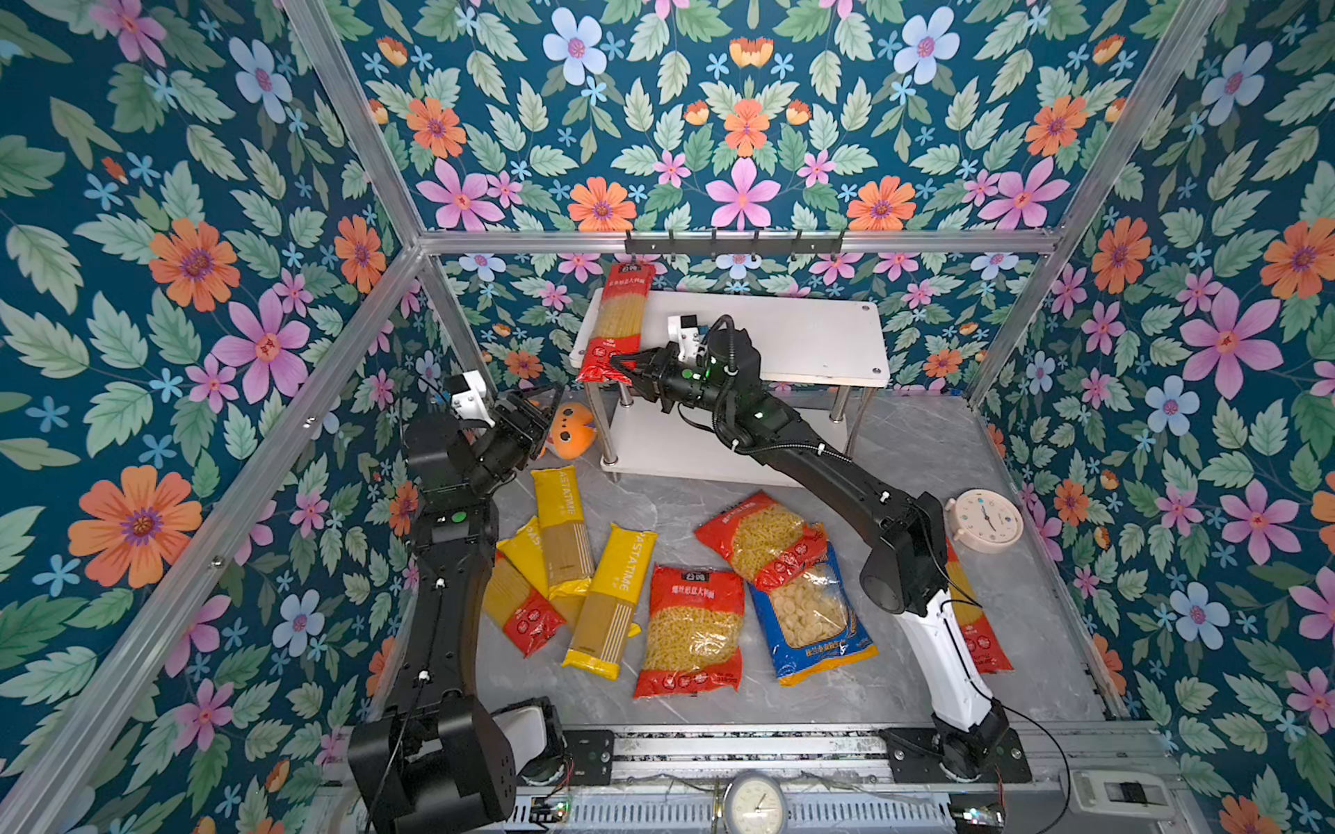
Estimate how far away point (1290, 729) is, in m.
0.603
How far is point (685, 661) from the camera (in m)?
0.819
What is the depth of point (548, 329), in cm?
112.1
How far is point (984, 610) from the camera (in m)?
0.885
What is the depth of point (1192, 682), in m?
0.727
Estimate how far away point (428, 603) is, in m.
0.482
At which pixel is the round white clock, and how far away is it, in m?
(984, 520), 0.983 m
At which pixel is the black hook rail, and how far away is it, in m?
(670, 245), 0.942 m
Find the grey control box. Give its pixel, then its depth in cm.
(1087, 791), 69.9 cm
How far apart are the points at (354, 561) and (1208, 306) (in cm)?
131.9
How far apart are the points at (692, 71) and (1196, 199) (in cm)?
73.0
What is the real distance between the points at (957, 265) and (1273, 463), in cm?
56.6
